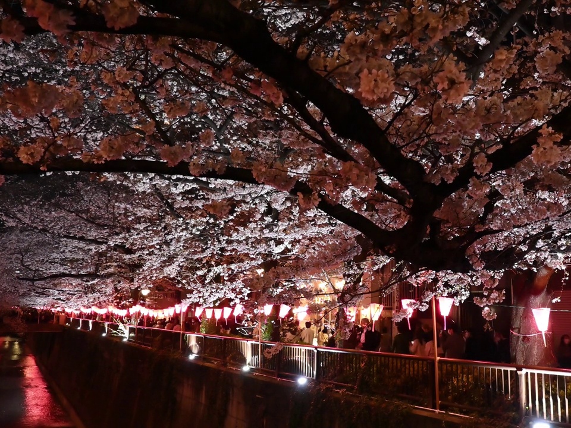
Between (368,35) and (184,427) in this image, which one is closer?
(368,35)

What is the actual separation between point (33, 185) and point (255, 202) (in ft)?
32.7

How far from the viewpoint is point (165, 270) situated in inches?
827

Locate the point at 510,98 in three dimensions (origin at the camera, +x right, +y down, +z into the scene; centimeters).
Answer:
(371, -190, 963)

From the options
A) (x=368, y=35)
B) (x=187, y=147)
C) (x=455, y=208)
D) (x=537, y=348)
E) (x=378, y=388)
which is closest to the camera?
(x=368, y=35)

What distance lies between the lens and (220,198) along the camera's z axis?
15210 millimetres

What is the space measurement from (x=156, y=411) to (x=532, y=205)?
13.3m

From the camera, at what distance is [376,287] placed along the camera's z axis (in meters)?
18.8

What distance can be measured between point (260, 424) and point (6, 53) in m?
9.10

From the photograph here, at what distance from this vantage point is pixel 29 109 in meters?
4.71

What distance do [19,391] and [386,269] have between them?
23.1 metres

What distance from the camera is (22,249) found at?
27.7 metres

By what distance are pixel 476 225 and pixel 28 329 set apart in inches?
2257

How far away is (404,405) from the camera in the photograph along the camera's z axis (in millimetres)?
8283

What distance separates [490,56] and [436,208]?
3.52 metres

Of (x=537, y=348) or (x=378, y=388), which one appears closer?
(x=378, y=388)

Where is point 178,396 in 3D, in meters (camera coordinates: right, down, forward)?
(-3.01, 5.13, 16.43)

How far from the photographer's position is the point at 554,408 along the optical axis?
262 inches

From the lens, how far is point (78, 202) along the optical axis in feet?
75.2

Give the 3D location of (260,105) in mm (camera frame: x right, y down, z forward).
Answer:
(-321, -1383, 7456)

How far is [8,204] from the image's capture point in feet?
72.9

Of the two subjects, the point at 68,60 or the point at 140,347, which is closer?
the point at 68,60

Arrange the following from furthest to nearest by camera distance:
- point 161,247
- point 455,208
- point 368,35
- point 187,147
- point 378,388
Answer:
point 161,247, point 378,388, point 455,208, point 187,147, point 368,35
